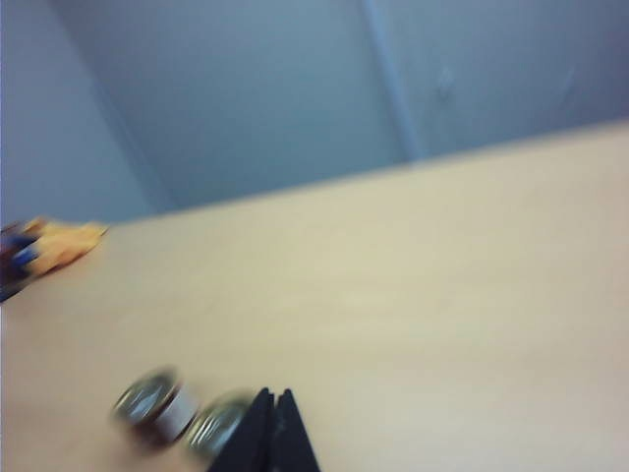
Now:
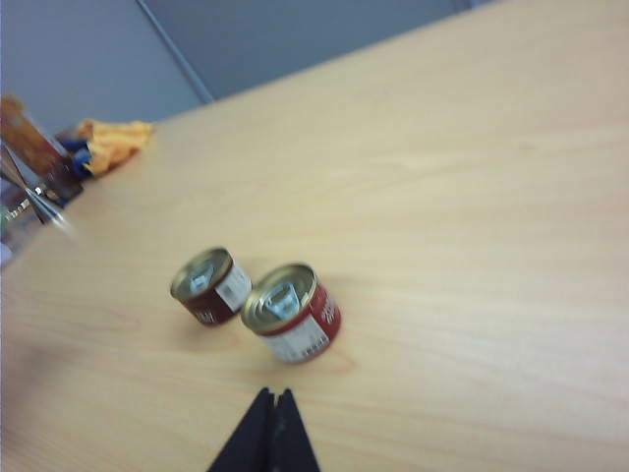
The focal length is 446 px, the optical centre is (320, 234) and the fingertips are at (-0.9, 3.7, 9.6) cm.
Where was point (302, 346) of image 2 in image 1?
out of view
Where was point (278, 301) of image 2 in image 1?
[225, 430]
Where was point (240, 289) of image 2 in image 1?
[184, 414]
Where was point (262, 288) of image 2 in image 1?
[210, 415]
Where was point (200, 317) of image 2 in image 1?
[139, 441]
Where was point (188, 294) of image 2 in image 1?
[131, 418]
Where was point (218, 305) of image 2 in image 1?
[161, 430]
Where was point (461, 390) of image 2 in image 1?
out of view
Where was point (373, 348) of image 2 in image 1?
out of view
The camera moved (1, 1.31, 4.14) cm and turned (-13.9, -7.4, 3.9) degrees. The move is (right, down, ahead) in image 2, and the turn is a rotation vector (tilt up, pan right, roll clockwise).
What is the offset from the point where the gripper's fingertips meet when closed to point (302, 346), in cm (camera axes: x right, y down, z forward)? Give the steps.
Same point in image 1: out of view, so can't triangulate
Estimated depth: about 27.2 cm
Right of the camera = (x - centre x) * depth / focal length = (302 - 320) * 27.2 / 446 = -1.1 cm
Down from the camera = (y - centre y) * depth / focal length = (346 - 234) * 27.2 / 446 = 6.8 cm
Offset = (right, down, depth) - fingertips = (-1.1, 6.8, 27.2) - (-0.9, 3.7, 9.6) = (-0.2, 3.1, 17.6) cm
Between the fingers? no
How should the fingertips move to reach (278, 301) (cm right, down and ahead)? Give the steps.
Same point in image 1: (225, 430)
Lens distortion: small
With the camera's turn undone = (225, 430) rotated by (13.9, 7.4, -3.9) degrees = (298, 313)
Parallax in x = 298 - 278 = 20 px
Pixels from centre = 298 - 320 = -22 px
Depth = (focal length * move right - pixels from centre * move ahead) / parallax = (446 * 1 - (-22) * 4.14) / 20 = (446 - (-91.08)) / 20 = 537.08 / 20 = 26.9 cm
Right of the camera = (x - centre x) * depth / focal length = (278 - 320) * 26.9 / 446 = -2.5 cm
Down from the camera = (y - centre y) * depth / focal length = (301 - 234) * 26.9 / 446 = 4.0 cm
Offset = (right, down, depth) - fingertips = (-2.5, 4.0, 26.9) - (-0.9, 3.7, 9.6) = (-1.6, 0.3, 17.3) cm
Between the fingers? no
